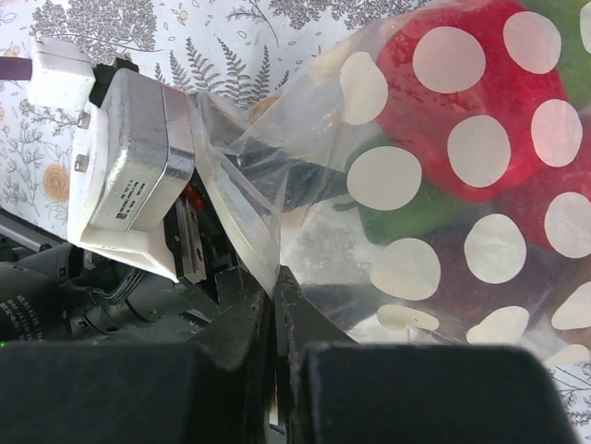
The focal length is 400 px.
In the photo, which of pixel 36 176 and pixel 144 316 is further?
pixel 36 176

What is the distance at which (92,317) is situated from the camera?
0.622 feet

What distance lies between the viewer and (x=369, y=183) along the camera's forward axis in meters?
0.160

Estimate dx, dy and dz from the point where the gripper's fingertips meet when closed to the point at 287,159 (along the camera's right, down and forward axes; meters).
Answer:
(0.005, -0.045, 0.013)

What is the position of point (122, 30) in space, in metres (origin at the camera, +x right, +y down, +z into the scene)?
(-0.157, -0.174, 0.354)

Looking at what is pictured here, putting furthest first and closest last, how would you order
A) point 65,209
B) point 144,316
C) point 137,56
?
point 65,209 → point 137,56 → point 144,316

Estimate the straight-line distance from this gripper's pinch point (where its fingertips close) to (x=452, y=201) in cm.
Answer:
8.0

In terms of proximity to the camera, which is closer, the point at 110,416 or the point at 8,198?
the point at 110,416

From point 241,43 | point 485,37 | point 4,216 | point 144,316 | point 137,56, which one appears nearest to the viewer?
point 485,37

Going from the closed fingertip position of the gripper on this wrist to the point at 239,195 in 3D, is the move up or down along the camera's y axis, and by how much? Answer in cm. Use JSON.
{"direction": "up", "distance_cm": 2.9}

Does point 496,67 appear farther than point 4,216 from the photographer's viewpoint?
No

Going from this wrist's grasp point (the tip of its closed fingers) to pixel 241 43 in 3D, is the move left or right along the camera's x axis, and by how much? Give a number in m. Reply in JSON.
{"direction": "left", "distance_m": 0.036}

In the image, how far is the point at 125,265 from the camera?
188 millimetres

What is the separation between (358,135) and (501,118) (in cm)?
6.0

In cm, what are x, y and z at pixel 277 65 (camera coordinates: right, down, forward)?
(-1.5, -12.3, 31.4)

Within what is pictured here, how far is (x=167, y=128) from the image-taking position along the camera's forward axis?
12.8 centimetres

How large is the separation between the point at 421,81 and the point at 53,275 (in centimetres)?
18.4

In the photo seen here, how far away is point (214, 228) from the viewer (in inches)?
7.41

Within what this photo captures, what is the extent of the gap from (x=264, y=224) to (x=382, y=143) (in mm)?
58

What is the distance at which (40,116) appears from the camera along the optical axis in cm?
39.9

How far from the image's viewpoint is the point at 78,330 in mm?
187

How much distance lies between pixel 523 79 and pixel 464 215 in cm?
6.0

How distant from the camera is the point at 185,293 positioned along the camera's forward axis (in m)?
0.173

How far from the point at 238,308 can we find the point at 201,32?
0.981 ft

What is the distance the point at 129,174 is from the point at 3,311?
0.085 m

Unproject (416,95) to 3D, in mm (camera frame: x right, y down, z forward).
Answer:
(47, -49, 158)

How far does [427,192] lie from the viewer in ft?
0.537
